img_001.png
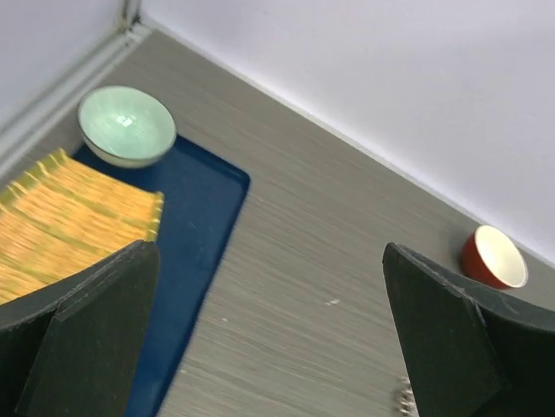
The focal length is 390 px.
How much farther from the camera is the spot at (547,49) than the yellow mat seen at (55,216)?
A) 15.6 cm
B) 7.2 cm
A)
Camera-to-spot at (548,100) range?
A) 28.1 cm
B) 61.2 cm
B)
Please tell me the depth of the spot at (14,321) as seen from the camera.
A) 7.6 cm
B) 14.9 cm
A)
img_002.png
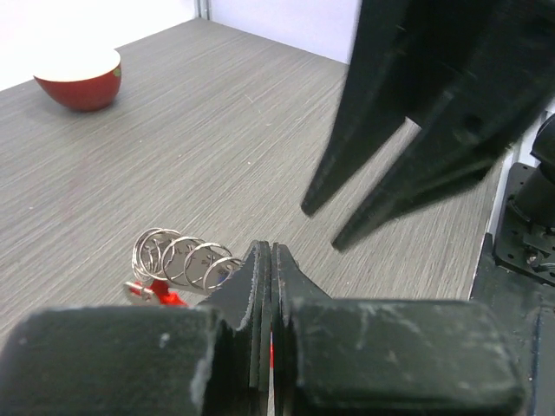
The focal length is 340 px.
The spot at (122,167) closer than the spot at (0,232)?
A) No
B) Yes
A)
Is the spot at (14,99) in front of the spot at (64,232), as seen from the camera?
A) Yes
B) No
B)
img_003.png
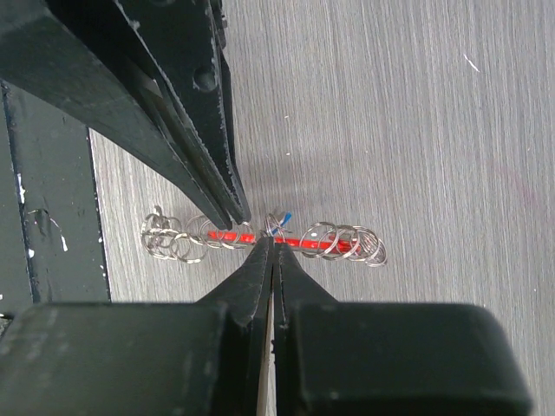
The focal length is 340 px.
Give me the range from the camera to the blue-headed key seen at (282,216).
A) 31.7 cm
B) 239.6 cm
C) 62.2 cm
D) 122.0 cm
A)
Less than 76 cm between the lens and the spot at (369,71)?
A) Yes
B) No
A)
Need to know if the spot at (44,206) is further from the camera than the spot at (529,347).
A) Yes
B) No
B)
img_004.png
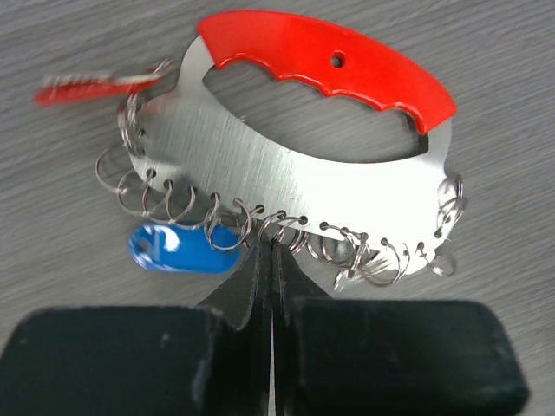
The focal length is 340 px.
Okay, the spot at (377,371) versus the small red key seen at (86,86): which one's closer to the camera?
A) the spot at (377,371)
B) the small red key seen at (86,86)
A)
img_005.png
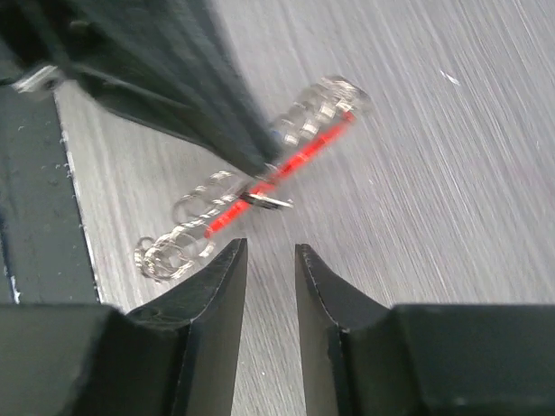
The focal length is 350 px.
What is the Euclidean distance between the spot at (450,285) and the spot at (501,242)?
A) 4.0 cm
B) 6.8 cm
B)
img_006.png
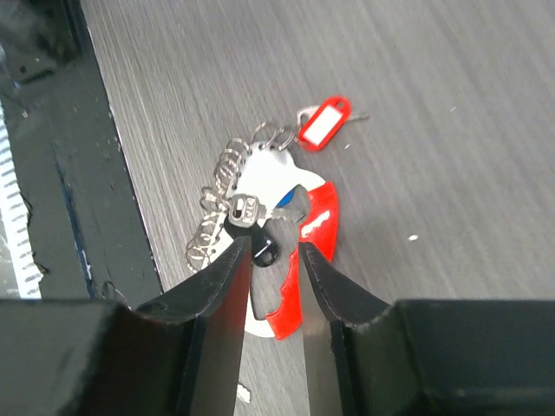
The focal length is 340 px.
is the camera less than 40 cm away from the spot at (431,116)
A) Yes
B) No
A)
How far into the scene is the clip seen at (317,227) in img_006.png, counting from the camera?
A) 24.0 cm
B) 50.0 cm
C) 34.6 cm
A)
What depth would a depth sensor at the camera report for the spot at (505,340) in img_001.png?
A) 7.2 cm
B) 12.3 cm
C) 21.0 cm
A)
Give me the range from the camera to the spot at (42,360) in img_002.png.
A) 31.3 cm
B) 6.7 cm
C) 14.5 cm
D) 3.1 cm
D)
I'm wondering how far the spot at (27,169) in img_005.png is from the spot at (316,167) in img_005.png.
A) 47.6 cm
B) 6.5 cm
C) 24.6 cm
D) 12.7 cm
C)
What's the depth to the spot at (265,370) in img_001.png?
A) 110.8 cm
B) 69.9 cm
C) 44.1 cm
C)
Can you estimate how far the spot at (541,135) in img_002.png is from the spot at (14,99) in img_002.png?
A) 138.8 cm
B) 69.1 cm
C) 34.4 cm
B)
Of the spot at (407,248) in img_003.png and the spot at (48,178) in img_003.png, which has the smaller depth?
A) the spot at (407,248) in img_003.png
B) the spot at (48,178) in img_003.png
B)
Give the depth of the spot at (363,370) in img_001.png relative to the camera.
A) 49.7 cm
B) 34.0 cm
A)
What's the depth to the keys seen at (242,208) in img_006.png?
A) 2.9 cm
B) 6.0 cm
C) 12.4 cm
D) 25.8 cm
D)
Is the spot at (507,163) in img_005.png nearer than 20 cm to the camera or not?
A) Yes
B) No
B)
